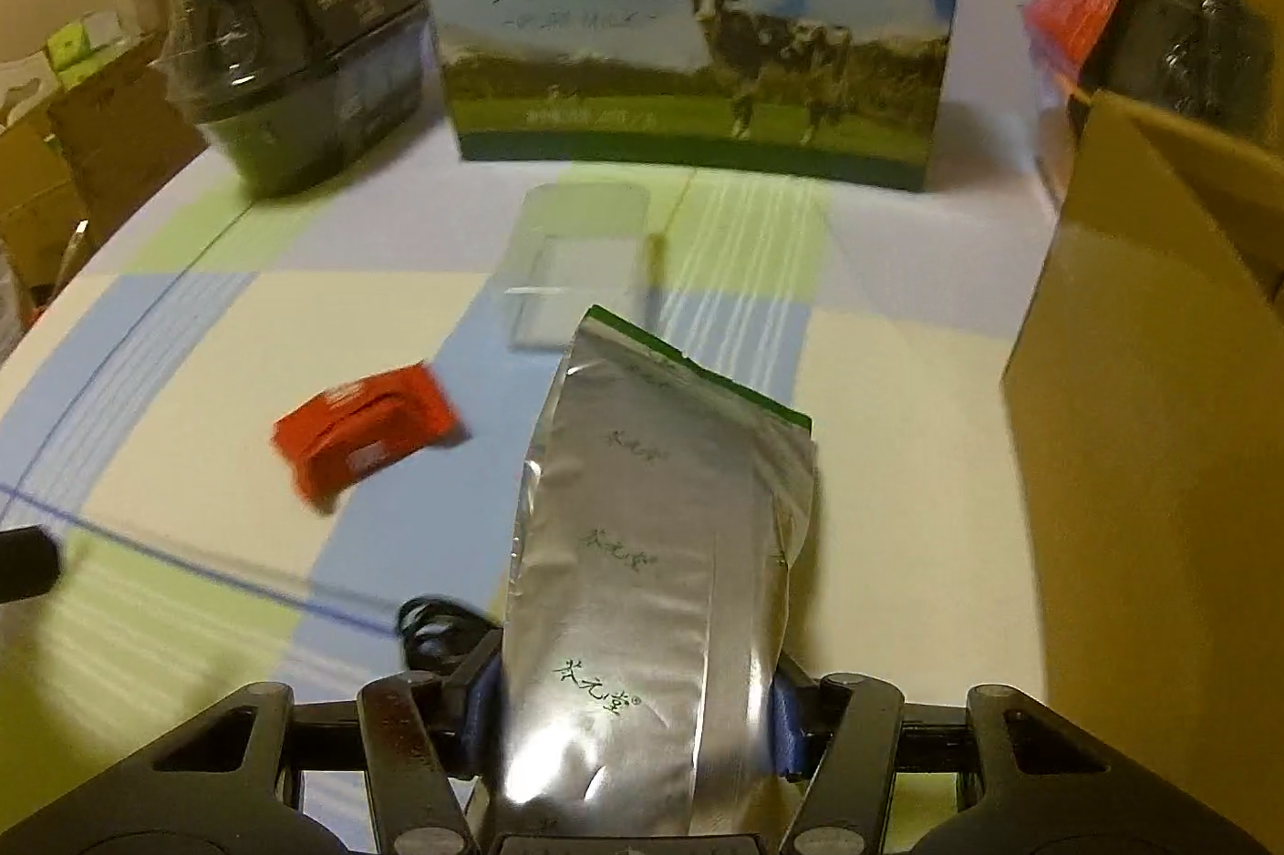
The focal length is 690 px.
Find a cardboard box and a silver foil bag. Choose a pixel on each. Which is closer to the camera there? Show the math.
Cardboard box: at (1189, 468), depth ≈ 10.8 cm
Silver foil bag: at (667, 485), depth ≈ 13.7 cm
Compare the depths: 10.8 < 13.7
Answer: cardboard box
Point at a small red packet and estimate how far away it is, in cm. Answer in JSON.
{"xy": [368, 424], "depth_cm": 22.8}
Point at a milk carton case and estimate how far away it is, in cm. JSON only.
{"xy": [749, 12], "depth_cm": 26.5}
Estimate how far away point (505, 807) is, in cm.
10.0
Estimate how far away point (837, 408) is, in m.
0.239
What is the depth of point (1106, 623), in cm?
13.9
